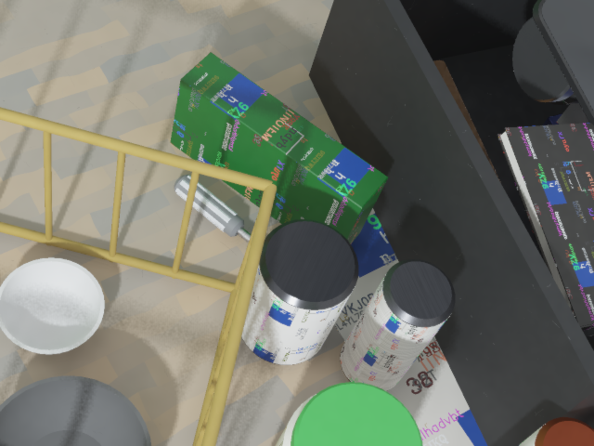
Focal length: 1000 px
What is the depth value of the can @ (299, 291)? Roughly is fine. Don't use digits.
Seventy centimetres.
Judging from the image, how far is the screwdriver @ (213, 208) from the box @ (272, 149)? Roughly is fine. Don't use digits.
Eight centimetres.
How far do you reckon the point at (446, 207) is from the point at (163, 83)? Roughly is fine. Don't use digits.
Thirty centimetres.
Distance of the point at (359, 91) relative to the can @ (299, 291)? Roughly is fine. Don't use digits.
Twenty-three centimetres.
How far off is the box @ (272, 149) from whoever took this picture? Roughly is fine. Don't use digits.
Seventy-nine centimetres.
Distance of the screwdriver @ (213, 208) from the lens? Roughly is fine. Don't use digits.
Eighty-three centimetres.
